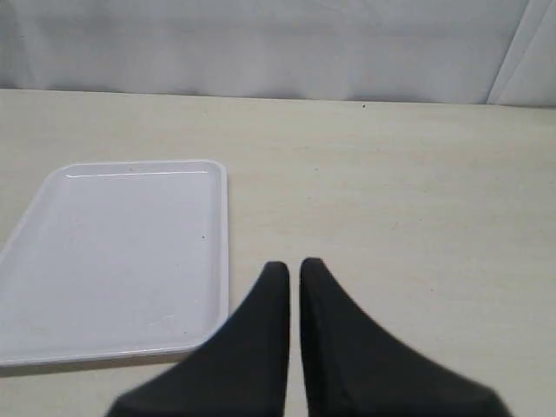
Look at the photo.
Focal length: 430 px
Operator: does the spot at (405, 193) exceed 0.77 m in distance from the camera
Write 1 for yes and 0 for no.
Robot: 0
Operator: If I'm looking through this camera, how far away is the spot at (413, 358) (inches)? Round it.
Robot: 3 in.
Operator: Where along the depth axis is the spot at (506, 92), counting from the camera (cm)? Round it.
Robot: 71 cm.
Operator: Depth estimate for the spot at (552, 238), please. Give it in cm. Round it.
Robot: 45 cm.
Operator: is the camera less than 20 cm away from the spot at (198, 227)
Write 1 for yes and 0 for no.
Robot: 0
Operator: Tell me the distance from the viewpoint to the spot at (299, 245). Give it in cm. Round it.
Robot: 42 cm.
